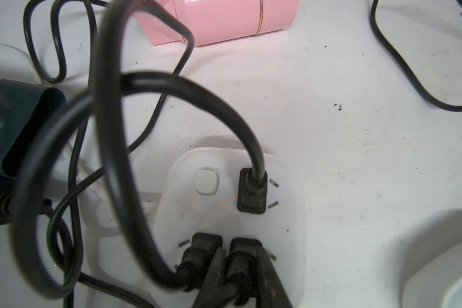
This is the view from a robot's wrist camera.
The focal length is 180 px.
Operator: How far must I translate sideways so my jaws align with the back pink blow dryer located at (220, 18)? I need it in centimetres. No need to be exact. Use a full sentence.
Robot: The TCP must translate sideways to align with the back pink blow dryer located at (220, 18), by 2 cm left.
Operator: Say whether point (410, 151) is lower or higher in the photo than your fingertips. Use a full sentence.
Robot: In the photo, point (410, 151) appears higher than the fingertips.
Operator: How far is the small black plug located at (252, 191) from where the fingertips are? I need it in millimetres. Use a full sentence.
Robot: The gap between the jaw tips and the small black plug located at (252, 191) is about 34 mm.
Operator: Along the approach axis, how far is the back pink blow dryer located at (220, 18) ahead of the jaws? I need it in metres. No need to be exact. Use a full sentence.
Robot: The along-axis distance from the fingertips to the back pink blow dryer located at (220, 18) works out to 0.14 m.
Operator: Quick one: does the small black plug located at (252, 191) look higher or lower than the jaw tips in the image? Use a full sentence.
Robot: In the image, the small black plug located at (252, 191) appears higher than the jaw tips.
